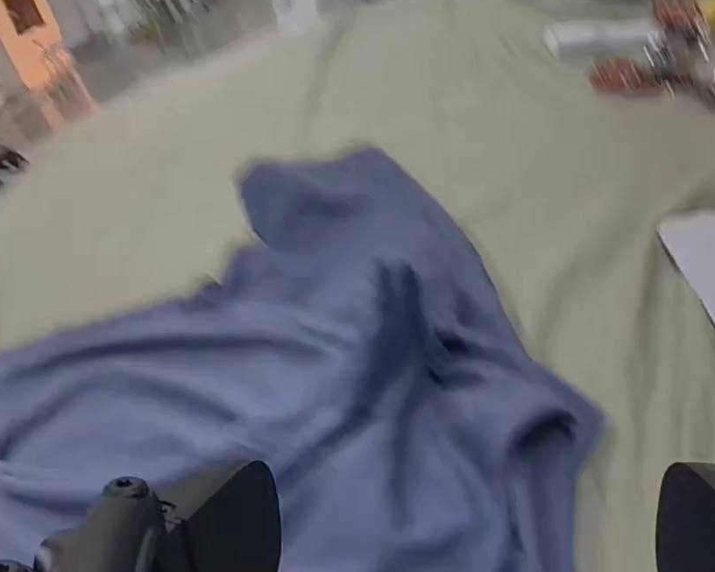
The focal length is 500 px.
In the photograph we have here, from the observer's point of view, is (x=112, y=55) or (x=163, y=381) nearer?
(x=163, y=381)

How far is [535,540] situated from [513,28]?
0.655m

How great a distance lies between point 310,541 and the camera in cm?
23.9

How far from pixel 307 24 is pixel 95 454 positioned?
0.914 m

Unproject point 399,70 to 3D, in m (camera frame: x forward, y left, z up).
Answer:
(0.622, -0.047, 0.286)

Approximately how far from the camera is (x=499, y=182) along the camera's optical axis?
0.393 meters

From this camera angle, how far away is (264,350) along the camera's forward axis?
34.7cm

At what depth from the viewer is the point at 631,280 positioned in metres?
0.283

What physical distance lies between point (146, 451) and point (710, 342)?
1.217 ft

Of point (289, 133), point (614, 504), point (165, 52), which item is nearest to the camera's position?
point (614, 504)

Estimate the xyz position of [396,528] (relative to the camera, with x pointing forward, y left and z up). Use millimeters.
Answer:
(224, -15, -117)

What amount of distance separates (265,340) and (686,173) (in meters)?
0.346

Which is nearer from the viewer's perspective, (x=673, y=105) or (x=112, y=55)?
(x=673, y=105)

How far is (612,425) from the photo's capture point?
0.755 ft

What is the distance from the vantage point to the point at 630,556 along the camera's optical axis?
0.184 metres

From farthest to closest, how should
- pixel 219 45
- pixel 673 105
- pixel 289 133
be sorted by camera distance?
pixel 219 45, pixel 289 133, pixel 673 105

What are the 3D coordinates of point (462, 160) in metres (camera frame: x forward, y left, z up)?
(0.430, -0.092, 0.113)

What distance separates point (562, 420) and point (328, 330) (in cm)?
15.6

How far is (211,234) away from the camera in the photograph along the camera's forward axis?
1.599 ft

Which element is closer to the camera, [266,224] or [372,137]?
[266,224]

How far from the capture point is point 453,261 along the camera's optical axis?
0.330m

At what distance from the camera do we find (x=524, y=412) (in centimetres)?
23.0

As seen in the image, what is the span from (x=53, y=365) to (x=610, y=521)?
0.472 metres
